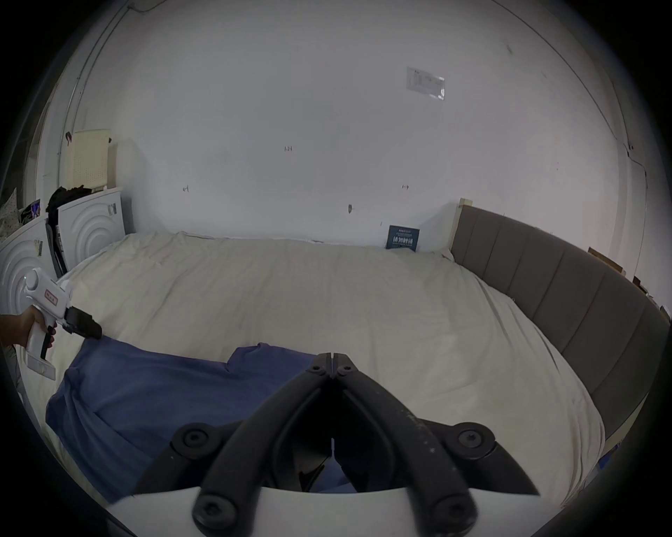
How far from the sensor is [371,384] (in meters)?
0.08

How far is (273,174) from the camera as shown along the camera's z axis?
0.91 meters

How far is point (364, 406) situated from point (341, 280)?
55.9cm

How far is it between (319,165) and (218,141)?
0.59 meters

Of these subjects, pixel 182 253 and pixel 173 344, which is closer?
pixel 173 344

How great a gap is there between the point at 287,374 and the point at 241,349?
9.9 cm

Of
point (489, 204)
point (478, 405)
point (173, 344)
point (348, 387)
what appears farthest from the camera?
point (489, 204)

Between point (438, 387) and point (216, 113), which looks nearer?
point (438, 387)

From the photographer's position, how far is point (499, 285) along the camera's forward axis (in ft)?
1.89

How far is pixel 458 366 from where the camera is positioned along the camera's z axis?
12.79 inches

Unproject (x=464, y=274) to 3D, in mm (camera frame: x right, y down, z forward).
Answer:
(537, 25, 719)

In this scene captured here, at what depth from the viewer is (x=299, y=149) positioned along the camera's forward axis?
2.827ft

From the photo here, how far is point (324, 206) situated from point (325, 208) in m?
0.01

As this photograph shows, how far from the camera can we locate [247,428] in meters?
0.05

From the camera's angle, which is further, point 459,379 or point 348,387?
point 459,379

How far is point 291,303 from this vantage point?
486 mm

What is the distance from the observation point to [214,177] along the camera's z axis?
895mm

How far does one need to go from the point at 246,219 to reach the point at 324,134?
60.5 centimetres

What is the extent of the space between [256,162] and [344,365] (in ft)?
3.52

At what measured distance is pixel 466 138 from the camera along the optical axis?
802 millimetres

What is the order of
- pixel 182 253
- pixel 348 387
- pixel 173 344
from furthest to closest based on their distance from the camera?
pixel 182 253
pixel 173 344
pixel 348 387

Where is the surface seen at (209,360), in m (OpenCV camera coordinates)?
(-0.225, 0.163, 0.281)

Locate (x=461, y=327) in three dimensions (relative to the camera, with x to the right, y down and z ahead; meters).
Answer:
(0.319, 0.149, 0.430)
